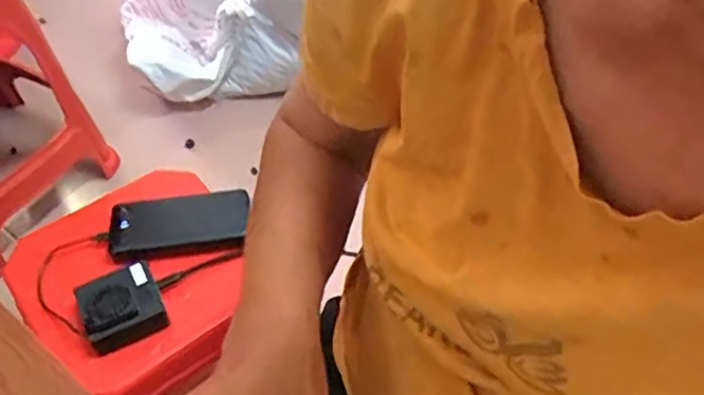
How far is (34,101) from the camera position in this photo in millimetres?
1232

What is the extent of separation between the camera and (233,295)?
2.204 ft

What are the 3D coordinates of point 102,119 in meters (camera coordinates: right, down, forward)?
(-0.484, -0.150, 1.206)

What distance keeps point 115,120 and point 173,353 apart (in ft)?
2.390

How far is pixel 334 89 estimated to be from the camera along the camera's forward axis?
1.111 ft

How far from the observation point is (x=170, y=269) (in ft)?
2.218

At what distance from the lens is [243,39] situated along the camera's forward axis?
1214 mm

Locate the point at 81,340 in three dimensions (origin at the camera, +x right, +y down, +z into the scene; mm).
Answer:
(-267, 142, 617)

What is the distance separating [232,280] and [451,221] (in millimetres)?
443

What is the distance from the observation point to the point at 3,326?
367 millimetres

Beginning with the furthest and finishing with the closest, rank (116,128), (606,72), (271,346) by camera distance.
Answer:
(116,128)
(271,346)
(606,72)

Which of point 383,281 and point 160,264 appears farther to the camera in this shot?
point 160,264

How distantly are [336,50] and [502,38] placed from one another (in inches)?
3.68

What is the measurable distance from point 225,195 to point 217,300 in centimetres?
13.0

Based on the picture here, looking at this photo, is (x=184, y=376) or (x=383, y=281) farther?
(x=184, y=376)

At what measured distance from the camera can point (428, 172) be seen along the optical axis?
11.13 inches

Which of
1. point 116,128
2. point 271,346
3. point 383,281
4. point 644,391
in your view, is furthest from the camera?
point 116,128

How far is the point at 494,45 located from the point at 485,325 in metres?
0.123

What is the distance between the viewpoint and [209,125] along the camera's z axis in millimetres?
1218

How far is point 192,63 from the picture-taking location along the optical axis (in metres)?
1.230

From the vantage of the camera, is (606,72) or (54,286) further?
(54,286)

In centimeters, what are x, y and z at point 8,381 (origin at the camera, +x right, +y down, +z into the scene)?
(-18.5, 10.0, 33.7)

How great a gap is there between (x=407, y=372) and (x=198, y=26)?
3.940ft
